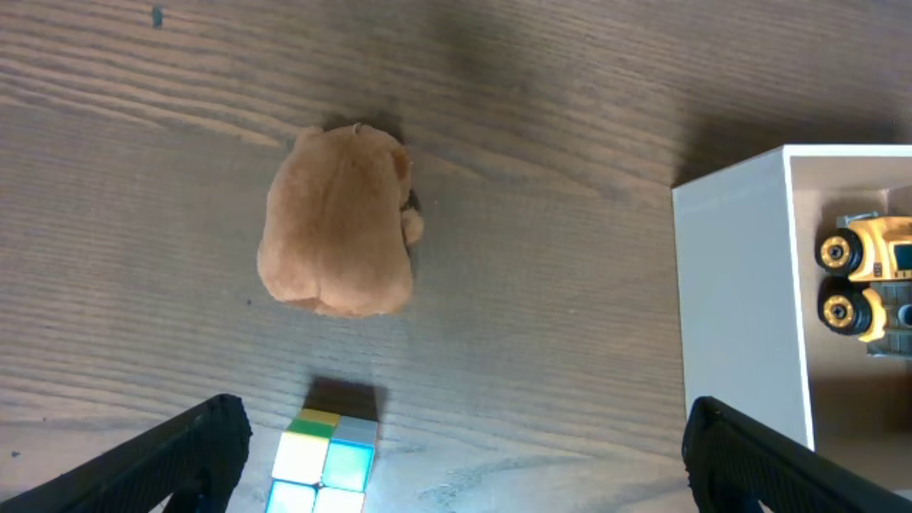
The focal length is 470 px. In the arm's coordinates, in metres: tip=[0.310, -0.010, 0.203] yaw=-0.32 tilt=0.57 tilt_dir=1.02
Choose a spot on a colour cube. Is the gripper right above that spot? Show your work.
Colour cube: pixel (324, 458)
Where the gripper would land: (411, 340)
Error right in the picture ≈ -0.048 m
Error up in the picture ≈ -0.060 m
Picture right, in the arm's axes = (cos(yaw), sin(yaw)) = (cos(-0.32), sin(-0.32)) = (0.949, -0.315)
Picture up, in the arm's axes = (-sin(yaw), cos(yaw)) = (0.315, 0.949)
Move = error right * picture right + error up * picture up = -0.048 * (0.949, -0.315) + (-0.060) * (0.315, 0.949) = (-0.064, -0.042) m
Goal = tip + move = (0.310, -0.010) + (-0.064, -0.042) = (0.246, -0.052) m
Distance to move = sqrt((-0.064)^2 + (-0.042)^2) = 0.077 m
Lined up (within 0.02 m)? 0.077 >= 0.02, so no
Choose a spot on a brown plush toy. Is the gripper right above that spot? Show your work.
Brown plush toy: pixel (344, 220)
Where the gripper would land: (411, 340)
Error right in the picture ≈ -0.038 m
Error up in the picture ≈ 0.066 m
Picture right, in the arm's axes = (cos(yaw), sin(yaw)) = (cos(-0.32), sin(-0.32)) = (0.949, -0.315)
Picture up, in the arm's axes = (-sin(yaw), cos(yaw)) = (0.315, 0.949)
Move = error right * picture right + error up * picture up = -0.038 * (0.949, -0.315) + 0.066 * (0.315, 0.949) = (-0.015, 0.075) m
Goal = tip + move = (0.310, -0.010) + (-0.015, 0.075) = (0.295, 0.065) m
Distance to move = sqrt((-0.015)^2 + 0.075^2) = 0.076 m
Lined up (within 0.02 m)? 0.076 >= 0.02, so no
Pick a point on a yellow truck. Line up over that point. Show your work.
Yellow truck: pixel (865, 251)
Where the gripper would land: (411, 340)
Error right in the picture ≈ 0.306 m
Error up in the picture ≈ 0.063 m
Picture right, in the arm's axes = (cos(yaw), sin(yaw)) = (cos(-0.32), sin(-0.32)) = (0.949, -0.315)
Picture up, in the arm's axes = (-sin(yaw), cos(yaw)) = (0.315, 0.949)
Move = error right * picture right + error up * picture up = 0.306 * (0.949, -0.315) + 0.063 * (0.315, 0.949) = (0.310, -0.037) m
Goal = tip + move = (0.310, -0.010) + (0.310, -0.037) = (0.620, -0.047) m
Distance to move = sqrt(0.310^2 + (-0.037)^2) = 0.312 m
Lined up already (within 0.02 m)? 0.312 >= 0.02, so no
